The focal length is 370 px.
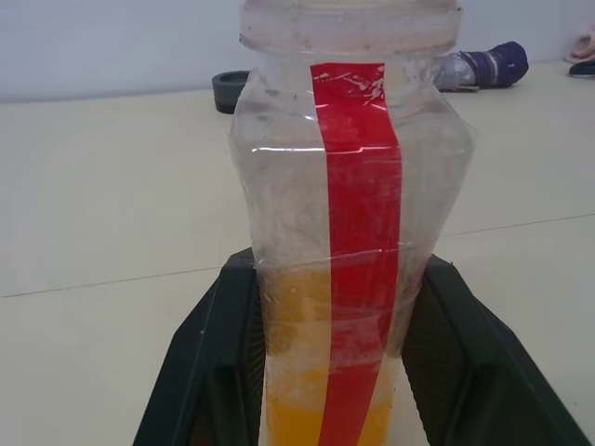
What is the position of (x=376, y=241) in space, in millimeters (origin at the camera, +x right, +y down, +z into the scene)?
(14, 3, 65)

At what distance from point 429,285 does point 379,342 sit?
0.050 feet

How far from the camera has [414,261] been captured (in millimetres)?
69

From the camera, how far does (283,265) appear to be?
0.225 feet

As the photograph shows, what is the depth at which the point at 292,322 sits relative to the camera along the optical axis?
7.2 cm

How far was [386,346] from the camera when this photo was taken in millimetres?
74

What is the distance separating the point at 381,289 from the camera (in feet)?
0.224

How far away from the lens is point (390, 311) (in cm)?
7.1

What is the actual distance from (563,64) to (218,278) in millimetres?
733

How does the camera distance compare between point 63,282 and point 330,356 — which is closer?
point 330,356

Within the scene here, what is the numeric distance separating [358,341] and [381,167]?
1.35 inches

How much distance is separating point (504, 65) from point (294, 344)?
21.05 inches

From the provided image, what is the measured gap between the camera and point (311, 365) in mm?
75

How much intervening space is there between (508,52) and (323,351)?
0.545m

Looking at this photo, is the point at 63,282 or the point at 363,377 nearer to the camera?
the point at 363,377

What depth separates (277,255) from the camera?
0.068m

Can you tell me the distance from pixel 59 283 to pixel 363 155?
0.227 m

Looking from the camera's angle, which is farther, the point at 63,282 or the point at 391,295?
the point at 63,282

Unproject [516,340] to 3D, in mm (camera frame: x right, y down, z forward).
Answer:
(39, 21, 64)

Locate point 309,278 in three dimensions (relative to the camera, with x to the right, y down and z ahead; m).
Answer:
(0.002, 0.010, 0.068)

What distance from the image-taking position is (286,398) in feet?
0.265
